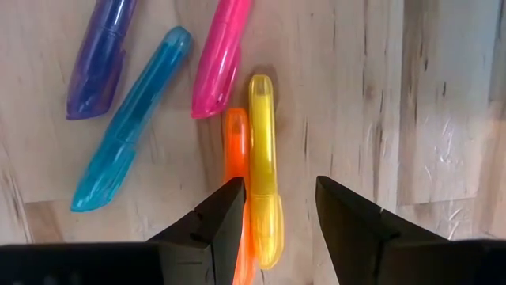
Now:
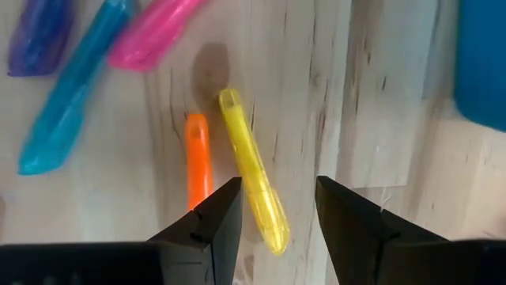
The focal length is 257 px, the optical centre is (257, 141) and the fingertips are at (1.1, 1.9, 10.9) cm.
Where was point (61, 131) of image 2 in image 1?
[114, 168]
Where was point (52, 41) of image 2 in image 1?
[104, 81]
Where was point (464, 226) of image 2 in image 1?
out of view
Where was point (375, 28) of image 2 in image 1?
[432, 30]
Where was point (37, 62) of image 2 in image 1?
[92, 103]
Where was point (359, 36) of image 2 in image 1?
[414, 44]
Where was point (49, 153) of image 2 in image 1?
[100, 191]
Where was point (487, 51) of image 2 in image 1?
out of view
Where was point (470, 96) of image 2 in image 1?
out of view
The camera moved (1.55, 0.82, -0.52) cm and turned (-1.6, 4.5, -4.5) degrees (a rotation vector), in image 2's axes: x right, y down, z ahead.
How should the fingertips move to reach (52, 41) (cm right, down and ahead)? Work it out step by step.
Match in image 1: (104, 81)
Lens distortion: small
Without the rotation = (104, 81) rotated by (1.6, -4.5, 4.5) degrees = (80, 57)
Parallax in x = 80 - 52 = 28 px
Pixels from centre = 80 - 257 = -177 px
Depth = (focal length · move right - pixels from centre · move ahead) / parallax = (257 · 1.55 - (-177) · (-0.52)) / 28 = (398.35 - 92.04) / 28 = 306.31 / 28 = 10.9 cm
Right of the camera ≈ -8.9 cm
Down from the camera ≈ -4.3 cm
From the fingertips = (right, down, depth) - fingertips = (-8.9, -4.3, 10.9) - (1.1, 1.9, 10.9) = (-10.0, -6.2, 0.0) cm
Between the fingers? no
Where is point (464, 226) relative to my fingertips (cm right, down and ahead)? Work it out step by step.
Match in image 1: out of view, so can't triangulate
Depth by eye ≈ 16.2 cm
Right of the camera ≈ 13.3 cm
Down from the camera ≈ 5.4 cm
From the fingertips = (right, down, depth) - fingertips = (13.3, 5.4, 16.2) - (1.1, 1.9, 10.9) = (12.2, 3.5, 5.3) cm
Between the fingers? no
